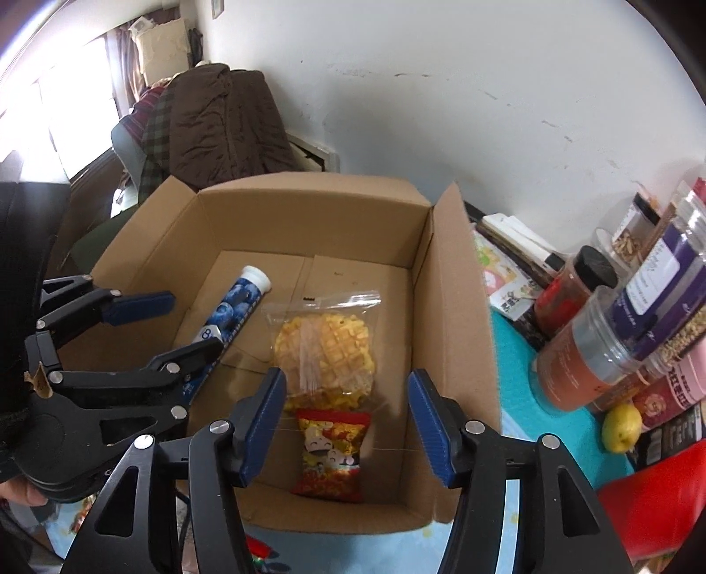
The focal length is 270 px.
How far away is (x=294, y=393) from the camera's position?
0.18 m

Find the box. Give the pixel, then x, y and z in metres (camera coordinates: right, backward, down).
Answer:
[459,308], at (0.061, -0.141, 0.004)

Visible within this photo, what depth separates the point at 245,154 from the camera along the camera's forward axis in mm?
617

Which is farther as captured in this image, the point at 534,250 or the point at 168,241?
the point at 534,250

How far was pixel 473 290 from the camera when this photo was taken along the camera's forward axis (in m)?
0.13

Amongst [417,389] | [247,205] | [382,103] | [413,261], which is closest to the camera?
[417,389]

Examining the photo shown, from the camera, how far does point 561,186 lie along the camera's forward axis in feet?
0.88

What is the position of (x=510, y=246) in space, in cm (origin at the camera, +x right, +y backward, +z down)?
(22.5, -32.4, -7.7)

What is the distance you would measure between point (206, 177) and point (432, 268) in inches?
24.77

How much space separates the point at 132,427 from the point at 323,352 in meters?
0.14

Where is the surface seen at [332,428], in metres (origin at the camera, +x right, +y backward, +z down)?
(-0.011, -0.170, 0.086)

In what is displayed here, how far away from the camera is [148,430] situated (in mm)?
73

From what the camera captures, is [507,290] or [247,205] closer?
[247,205]

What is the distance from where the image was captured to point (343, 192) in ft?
0.74

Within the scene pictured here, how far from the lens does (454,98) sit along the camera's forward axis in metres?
0.34

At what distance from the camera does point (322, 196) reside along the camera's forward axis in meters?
0.23

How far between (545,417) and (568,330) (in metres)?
0.09

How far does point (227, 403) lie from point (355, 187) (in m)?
0.22
